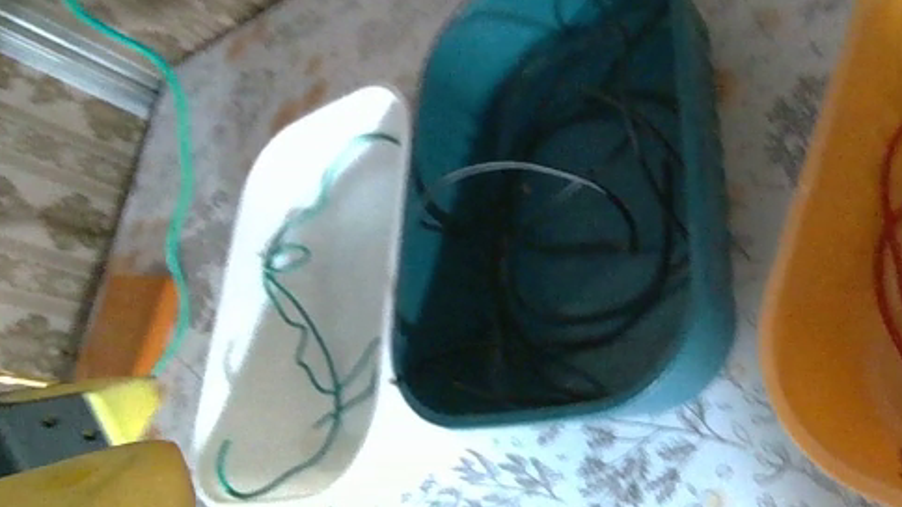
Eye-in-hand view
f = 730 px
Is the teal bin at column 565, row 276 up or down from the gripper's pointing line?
down
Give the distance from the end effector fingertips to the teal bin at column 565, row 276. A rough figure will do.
29 centimeters
